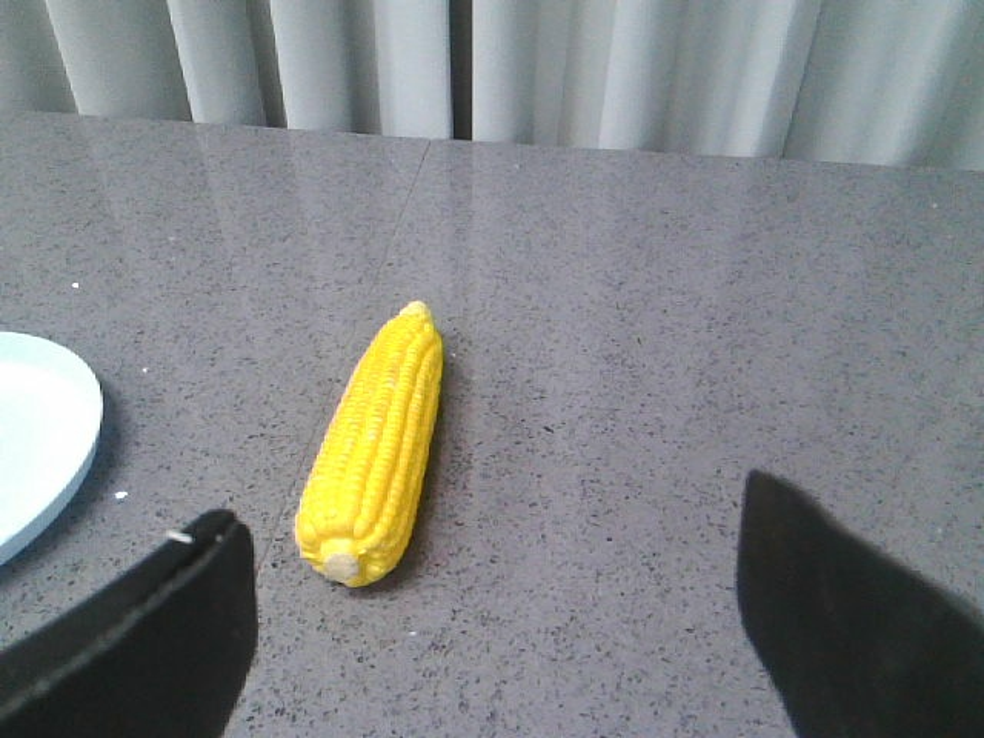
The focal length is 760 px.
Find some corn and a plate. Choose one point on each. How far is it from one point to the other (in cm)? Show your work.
Corn: at (354, 523), depth: about 30.4 cm
Plate: at (49, 388), depth: about 41.0 cm
Difference across the image: about 18.8 cm
Depth difference = 41.0 - 30.4 = 10.6 cm
Distance = sqrt(difference across the image^2 + depth difference^2) = sqrt(18.8^2 + 10.6^2) = 21.6 cm
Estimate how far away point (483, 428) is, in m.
0.41
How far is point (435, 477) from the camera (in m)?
0.38
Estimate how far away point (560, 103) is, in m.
0.69
